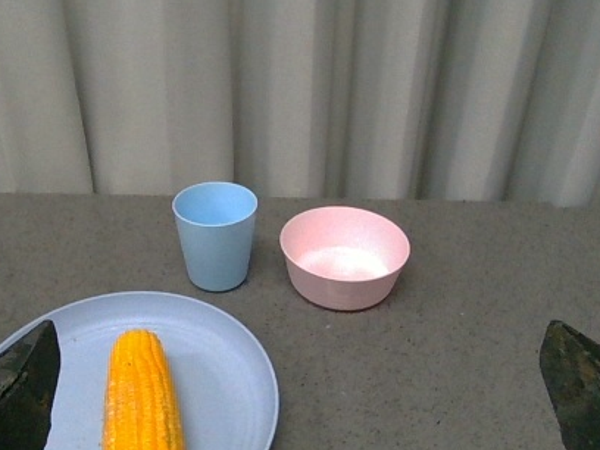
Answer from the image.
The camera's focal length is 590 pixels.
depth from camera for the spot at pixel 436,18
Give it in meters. Estimated at 0.625 m.
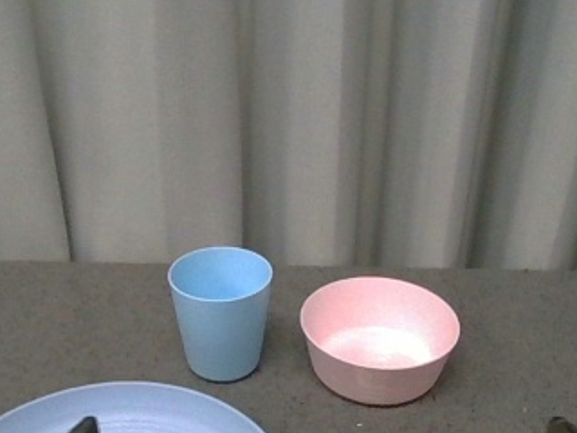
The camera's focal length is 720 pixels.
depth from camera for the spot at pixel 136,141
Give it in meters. Estimated at 0.658 m.
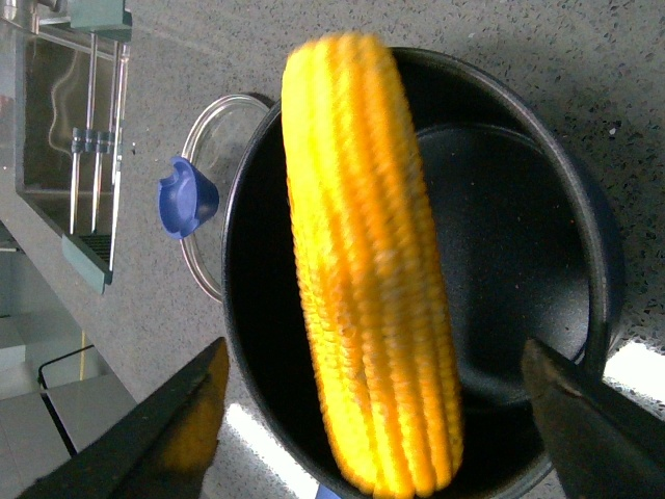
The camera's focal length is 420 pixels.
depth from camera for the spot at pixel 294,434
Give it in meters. Estimated at 0.181 m.
